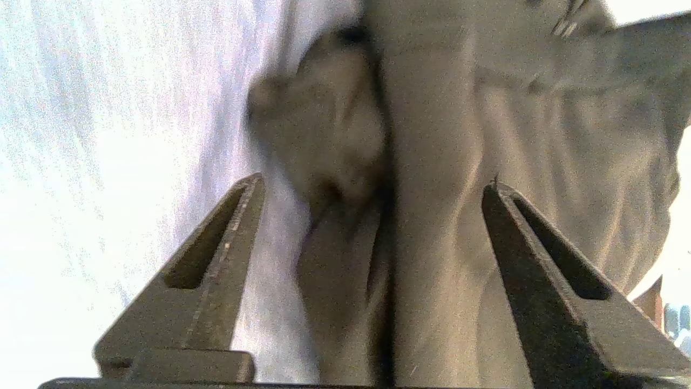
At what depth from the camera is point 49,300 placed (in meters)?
0.12

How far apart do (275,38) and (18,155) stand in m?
0.11

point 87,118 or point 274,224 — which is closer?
point 87,118

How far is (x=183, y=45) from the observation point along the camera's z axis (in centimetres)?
14.2

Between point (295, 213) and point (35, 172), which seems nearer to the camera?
point (35, 172)

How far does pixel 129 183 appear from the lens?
13.2cm

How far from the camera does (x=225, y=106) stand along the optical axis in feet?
0.50

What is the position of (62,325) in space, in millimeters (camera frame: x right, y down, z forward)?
(-100, 44, 121)

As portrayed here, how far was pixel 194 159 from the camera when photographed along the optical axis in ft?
0.48

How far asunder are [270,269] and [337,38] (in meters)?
0.12

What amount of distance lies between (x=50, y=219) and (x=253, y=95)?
0.09 metres

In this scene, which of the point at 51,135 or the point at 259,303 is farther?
the point at 259,303

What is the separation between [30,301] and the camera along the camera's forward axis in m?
0.12

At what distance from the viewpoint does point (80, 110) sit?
12.3 cm

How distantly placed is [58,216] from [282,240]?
8.8 centimetres

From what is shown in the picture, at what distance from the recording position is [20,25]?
0.11 meters

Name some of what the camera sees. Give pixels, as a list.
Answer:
- garment [432, 135]

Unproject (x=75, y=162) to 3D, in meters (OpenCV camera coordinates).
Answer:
(-0.096, -0.013, 0.123)
